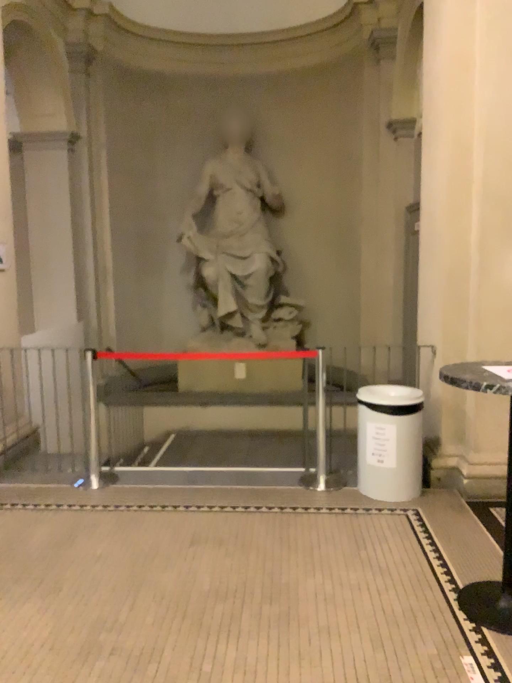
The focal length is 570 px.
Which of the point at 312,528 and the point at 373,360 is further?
the point at 373,360

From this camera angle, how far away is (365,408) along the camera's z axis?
396cm

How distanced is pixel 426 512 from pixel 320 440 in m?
0.86

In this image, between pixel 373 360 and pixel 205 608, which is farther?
pixel 373 360

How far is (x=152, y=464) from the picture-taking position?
4570mm

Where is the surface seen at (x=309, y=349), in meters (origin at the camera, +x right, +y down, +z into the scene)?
(0.41, 0.12, 4.30)

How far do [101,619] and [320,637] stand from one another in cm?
99

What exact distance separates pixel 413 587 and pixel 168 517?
62.2 inches

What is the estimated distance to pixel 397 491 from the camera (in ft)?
12.7

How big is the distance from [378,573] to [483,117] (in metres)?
2.87

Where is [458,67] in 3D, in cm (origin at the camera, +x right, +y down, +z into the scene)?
(138, -180, 388)

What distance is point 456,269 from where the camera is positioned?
404 centimetres

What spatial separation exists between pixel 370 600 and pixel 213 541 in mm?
996

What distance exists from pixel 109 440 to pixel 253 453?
1.24m

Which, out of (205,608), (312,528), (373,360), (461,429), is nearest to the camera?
(205,608)

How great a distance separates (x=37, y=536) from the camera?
11.2 ft

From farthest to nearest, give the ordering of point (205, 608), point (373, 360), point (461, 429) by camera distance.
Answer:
1. point (373, 360)
2. point (461, 429)
3. point (205, 608)

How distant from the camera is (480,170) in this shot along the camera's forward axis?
3781mm

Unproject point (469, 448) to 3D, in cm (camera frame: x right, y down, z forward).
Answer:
(151, 80, 403)

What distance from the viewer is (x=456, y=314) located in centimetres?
408

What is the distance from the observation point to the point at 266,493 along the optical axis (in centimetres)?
399

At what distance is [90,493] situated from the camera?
13.2ft
